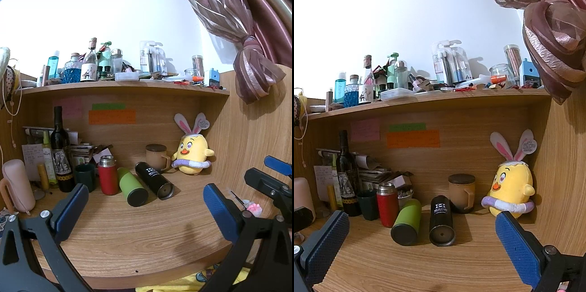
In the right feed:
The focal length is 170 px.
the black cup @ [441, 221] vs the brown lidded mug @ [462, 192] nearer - the black cup
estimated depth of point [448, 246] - 0.371 m
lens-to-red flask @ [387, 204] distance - 0.443 m
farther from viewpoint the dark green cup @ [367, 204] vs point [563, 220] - the dark green cup @ [367, 204]
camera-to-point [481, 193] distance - 0.608 m
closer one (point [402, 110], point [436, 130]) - point [402, 110]
